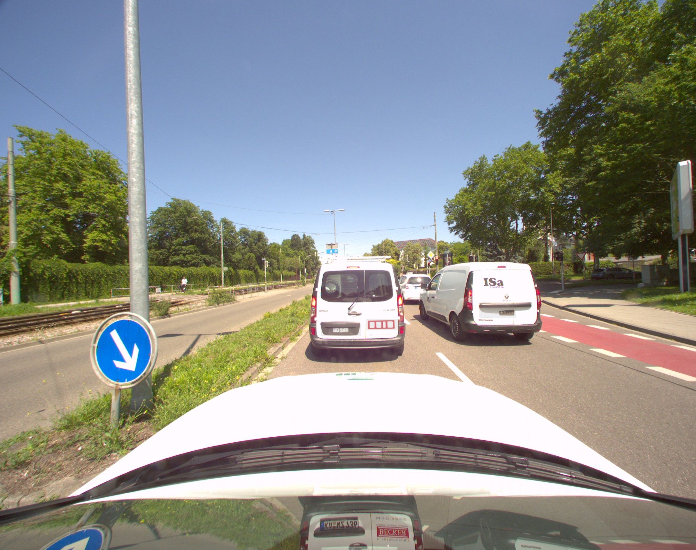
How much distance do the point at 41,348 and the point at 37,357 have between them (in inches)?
46.7

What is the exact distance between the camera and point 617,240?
15871 millimetres

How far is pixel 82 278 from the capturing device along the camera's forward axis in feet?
67.6

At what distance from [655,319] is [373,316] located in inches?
333

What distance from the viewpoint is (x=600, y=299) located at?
12122 millimetres

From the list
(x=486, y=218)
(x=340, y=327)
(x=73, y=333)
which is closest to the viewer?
(x=340, y=327)

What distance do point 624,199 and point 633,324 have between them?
16533 mm

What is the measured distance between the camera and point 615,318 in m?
7.72

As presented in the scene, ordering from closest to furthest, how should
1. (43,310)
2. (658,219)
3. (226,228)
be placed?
(43,310) → (658,219) → (226,228)

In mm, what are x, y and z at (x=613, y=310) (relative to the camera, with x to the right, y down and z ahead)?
(8993, 1271, 9002)

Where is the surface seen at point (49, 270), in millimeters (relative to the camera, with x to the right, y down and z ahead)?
(-21385, -198, 18361)

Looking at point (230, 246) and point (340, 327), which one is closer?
point (340, 327)

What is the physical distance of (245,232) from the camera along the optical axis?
218 feet

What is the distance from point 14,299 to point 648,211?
1531 inches

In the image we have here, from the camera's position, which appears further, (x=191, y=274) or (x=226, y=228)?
(x=226, y=228)

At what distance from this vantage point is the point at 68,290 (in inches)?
775

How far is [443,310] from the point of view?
6.67 m

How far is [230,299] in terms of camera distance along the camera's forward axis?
16.0 meters

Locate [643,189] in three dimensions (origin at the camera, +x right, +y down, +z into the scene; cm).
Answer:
(1737, -495, 1557)

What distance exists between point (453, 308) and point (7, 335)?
13.4m

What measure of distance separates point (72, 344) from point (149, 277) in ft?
82.3

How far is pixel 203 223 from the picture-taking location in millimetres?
41222
